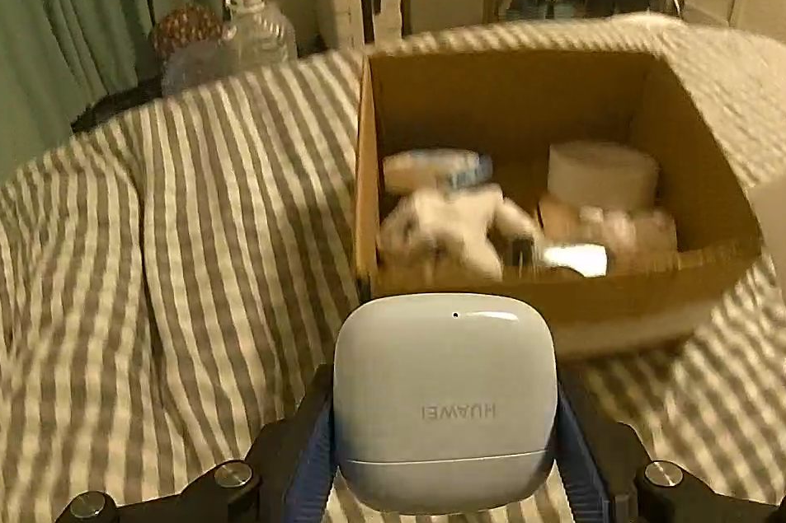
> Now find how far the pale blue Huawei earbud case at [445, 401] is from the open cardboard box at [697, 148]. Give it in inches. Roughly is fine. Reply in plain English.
In the real scene, the open cardboard box at [697, 148] and the pale blue Huawei earbud case at [445, 401] are separated by 11 inches, point to point.
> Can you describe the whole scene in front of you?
My gripper is holding a pale, rounded case marked HUAWEI above a bed with a striped cover. An open box on the bed holds several items, including a white, soft-looking thing and a round white object. Behind the bed there is a green curtain on the left and a clear plastic container near it.
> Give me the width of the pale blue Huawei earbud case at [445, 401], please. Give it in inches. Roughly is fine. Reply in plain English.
To grasp the pale blue Huawei earbud case at [445, 401], the gripper must open about 2 inches.
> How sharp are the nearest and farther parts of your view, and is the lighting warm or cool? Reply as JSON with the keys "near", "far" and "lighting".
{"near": "sharp", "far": "blurry", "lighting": "warm"}
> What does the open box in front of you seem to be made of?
Brown cardboard
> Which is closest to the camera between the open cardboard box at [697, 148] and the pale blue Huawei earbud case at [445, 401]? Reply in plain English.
Comparing the open cardboard box at [697, 148] with the pale blue Huawei earbud case at [445, 401], the nearer to the camera is the pale blue Huawei earbud case.
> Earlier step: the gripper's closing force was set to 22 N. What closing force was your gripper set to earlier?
It was set to 22 N.
